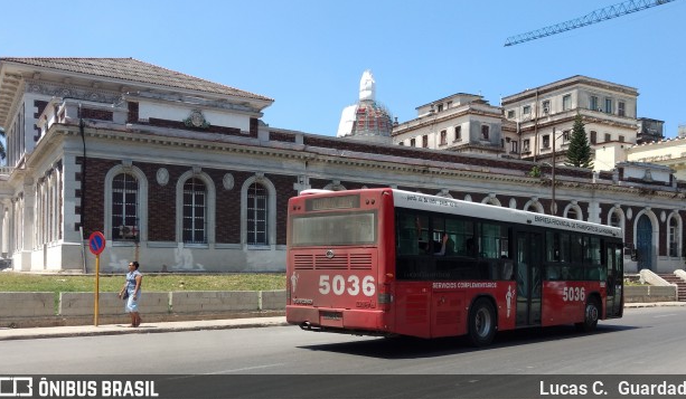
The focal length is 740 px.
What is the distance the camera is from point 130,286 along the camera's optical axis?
19.5 meters

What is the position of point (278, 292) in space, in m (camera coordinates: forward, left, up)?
(24.16, 2.12, -3.03)

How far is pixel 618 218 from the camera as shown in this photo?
171 ft

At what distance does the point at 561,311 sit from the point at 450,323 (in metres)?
5.08

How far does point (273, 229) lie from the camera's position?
36.5 m

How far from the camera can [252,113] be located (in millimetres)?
35567

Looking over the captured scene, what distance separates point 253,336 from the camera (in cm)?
1844

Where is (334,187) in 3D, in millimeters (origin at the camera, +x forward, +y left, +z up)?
(38630, 467, 642)

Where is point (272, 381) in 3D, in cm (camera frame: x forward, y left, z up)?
(1088, 104, -268)

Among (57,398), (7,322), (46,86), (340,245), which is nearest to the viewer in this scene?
(57,398)

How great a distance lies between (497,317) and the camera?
54.4 feet

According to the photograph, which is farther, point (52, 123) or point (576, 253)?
point (52, 123)

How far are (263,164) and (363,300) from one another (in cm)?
2281

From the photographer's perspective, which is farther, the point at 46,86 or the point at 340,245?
the point at 46,86

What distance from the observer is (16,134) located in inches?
1794

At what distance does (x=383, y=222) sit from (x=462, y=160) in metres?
31.6

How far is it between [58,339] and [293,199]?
22.6 feet

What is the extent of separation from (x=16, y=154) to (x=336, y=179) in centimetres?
2130

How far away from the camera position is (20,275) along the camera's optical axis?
102ft

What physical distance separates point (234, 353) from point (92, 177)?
19103mm

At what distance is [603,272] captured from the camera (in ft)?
69.1

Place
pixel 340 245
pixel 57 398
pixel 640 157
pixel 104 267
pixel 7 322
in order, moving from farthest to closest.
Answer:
pixel 640 157 > pixel 104 267 > pixel 7 322 > pixel 340 245 > pixel 57 398

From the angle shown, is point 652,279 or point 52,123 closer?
point 52,123
